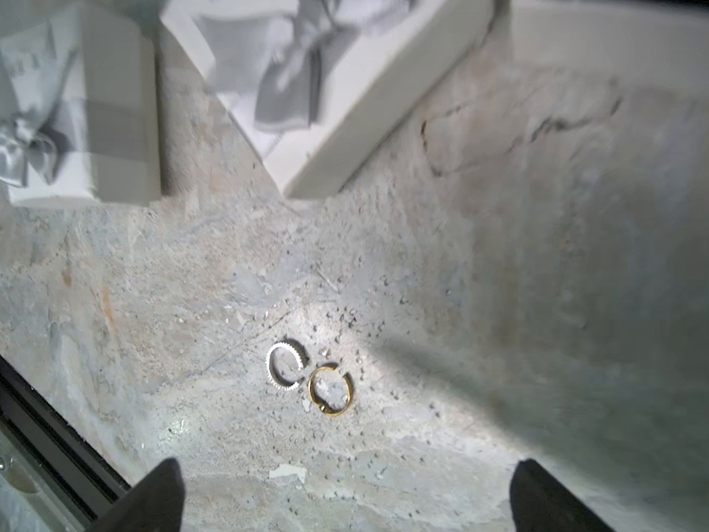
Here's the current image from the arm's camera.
Compared with the point at [561, 130], is the point at [177, 443] closer to the camera? Reply YES or NO. Answer: NO
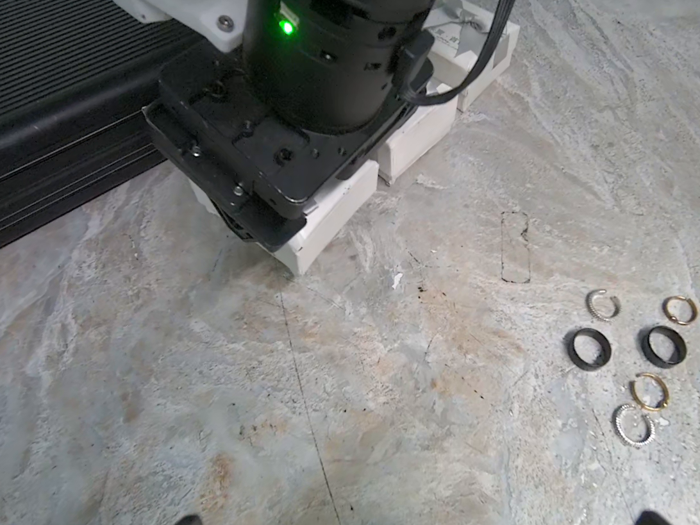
Compared with the point at [484, 188], is the point at [482, 450] closer to the camera? Reply YES or NO. Answer: YES
